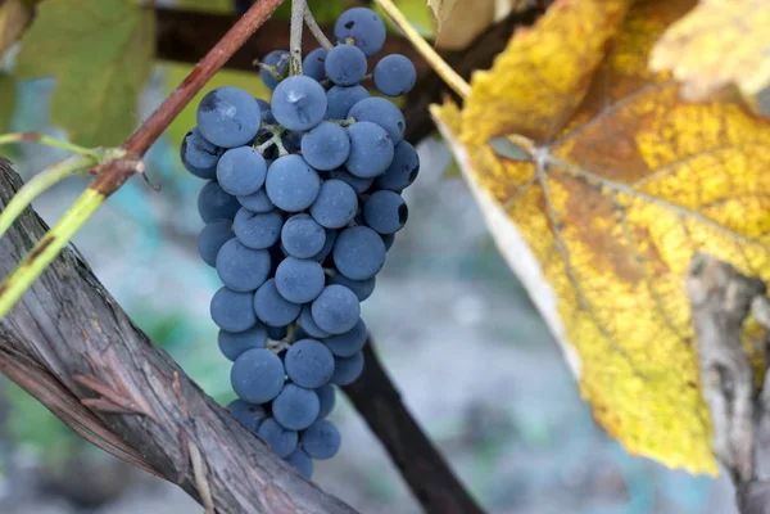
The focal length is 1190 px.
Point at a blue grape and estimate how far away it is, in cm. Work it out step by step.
Position in the image: (229, 117)
Edge pixels: (196, 112), (261, 122)
Size in pixels = √((261 − 196)² + (122 − 112)²) = 66 px
Actual size ≈ 1.6 cm
Distance from the camera = focal length × actual size / size in pixels = 1190 × 1.6 / 66 = 28.8 cm
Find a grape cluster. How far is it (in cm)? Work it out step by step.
Position in the image: (300, 228)
Edge pixels: (277, 451), (347, 12)
Size in pixels = √((347 − 277)² + (451 − 12)²) = 445 px
Actual size ≈ 11.9 cm
Distance from the camera = focal length × actual size / size in pixels = 1190 × 11.9 / 445 = 31.8 cm
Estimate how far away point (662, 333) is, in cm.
31.2
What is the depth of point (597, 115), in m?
0.309
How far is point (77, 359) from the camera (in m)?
0.293
